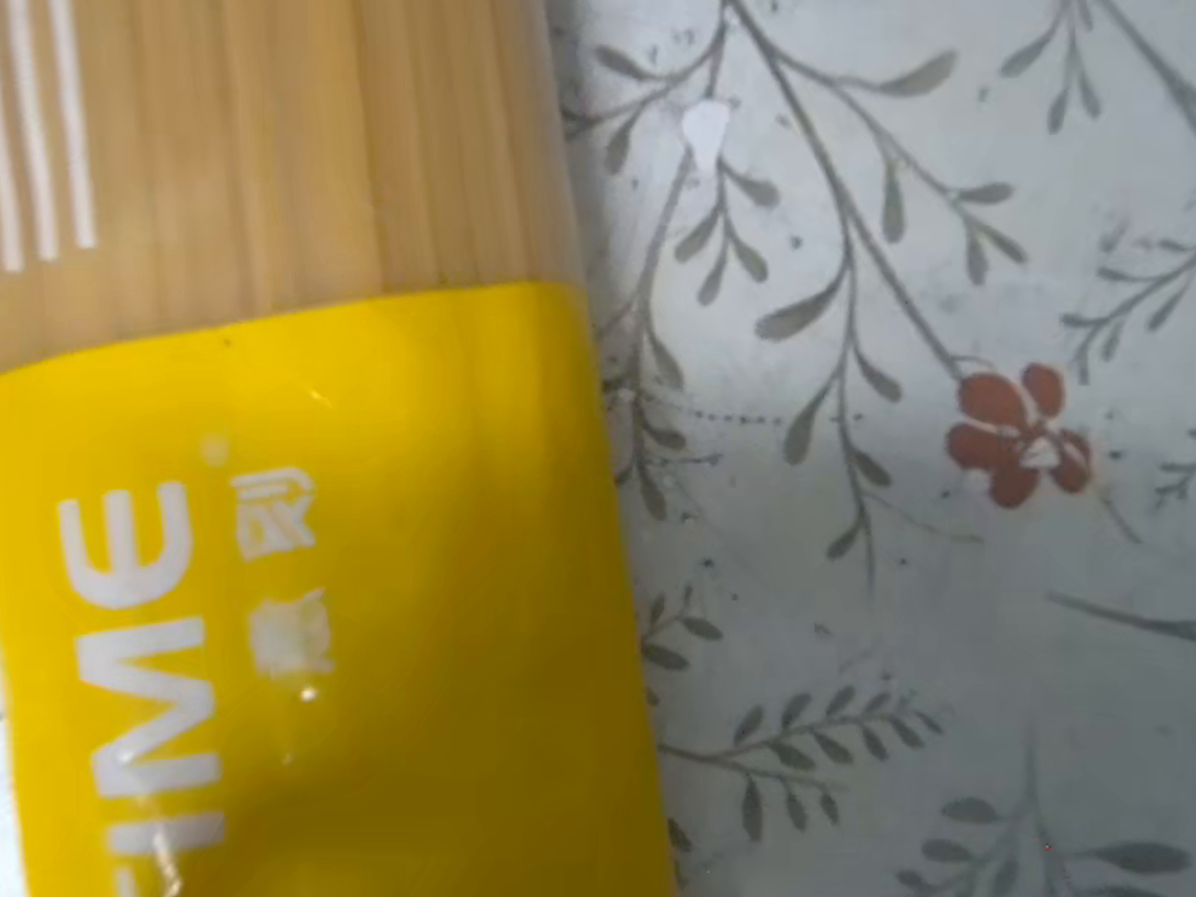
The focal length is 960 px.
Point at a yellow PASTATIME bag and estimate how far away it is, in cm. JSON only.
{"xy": [298, 513], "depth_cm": 10.4}
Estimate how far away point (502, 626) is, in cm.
10.7
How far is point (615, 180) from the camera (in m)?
0.133
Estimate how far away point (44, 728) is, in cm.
10.9
